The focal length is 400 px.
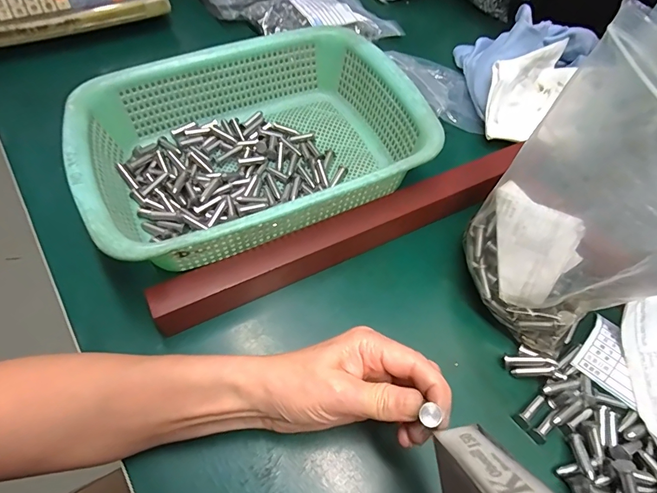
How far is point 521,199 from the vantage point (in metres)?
0.30

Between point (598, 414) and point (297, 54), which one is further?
point (297, 54)

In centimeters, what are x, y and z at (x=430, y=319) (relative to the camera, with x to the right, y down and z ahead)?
(8.9, 6.4, 34.7)

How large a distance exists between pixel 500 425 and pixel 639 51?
255 mm

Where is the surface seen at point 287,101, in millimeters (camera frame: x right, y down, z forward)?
(-48, -169, 456)

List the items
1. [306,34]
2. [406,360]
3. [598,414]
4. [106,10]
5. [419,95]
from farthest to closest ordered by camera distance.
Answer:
[106,10], [306,34], [419,95], [598,414], [406,360]

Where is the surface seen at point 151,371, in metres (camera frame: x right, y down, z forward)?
(-0.111, 0.078, 0.249)

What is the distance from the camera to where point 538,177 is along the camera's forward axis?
31.3 centimetres

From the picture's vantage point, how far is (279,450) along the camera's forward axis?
0.903 feet

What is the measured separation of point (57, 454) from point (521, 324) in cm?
32.8

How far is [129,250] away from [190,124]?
211mm

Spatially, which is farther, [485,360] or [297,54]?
[297,54]

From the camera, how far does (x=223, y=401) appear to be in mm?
241

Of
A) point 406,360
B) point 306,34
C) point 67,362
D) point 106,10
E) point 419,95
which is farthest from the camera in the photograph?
point 106,10

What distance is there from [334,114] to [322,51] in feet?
0.22

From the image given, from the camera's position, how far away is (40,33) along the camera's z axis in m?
0.47

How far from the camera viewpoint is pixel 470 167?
1.230ft

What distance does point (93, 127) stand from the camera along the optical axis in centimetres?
35.0

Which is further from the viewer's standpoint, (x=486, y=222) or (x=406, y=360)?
(x=486, y=222)

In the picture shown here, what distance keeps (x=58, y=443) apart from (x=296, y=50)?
0.40 metres

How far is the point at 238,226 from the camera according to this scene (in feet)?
0.92

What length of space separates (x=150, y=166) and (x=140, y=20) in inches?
10.73

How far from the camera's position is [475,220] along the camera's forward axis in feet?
1.09
